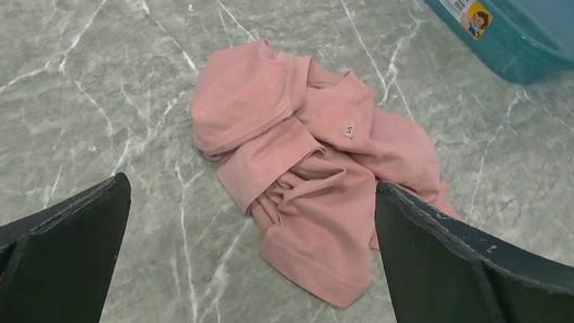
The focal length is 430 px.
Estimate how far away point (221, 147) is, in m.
0.407
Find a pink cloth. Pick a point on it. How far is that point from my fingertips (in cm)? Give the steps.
Where the fingertips would meet: pixel (250, 189), depth ≈ 14.9 cm
Pink cloth: pixel (302, 141), depth ≈ 40.3 cm
Forward = object depth − fingertip depth = 40.3 − 14.9 = 25.4 cm
Right of the fingertips ≈ 3.9 cm
Down from the fingertips ≈ -1.5 cm
Distance = √(forward² + right² + down²) = √(25.4² + 3.9² + (-1.5)²) = 25.7 cm
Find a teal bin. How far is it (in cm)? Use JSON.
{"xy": [501, 18], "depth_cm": 59.5}
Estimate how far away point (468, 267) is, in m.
0.080
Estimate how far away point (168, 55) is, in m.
0.525
